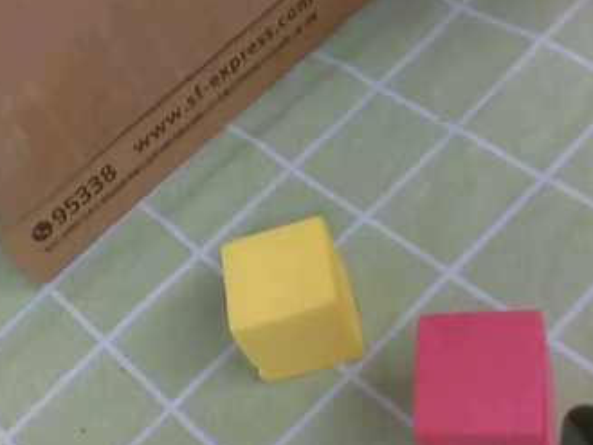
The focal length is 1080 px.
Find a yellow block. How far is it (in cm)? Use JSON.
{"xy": [292, 312], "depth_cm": 33.3}
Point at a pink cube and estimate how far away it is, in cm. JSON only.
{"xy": [483, 386], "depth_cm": 29.5}
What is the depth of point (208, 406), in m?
0.364
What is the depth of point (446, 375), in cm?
30.0
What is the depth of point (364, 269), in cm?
37.6
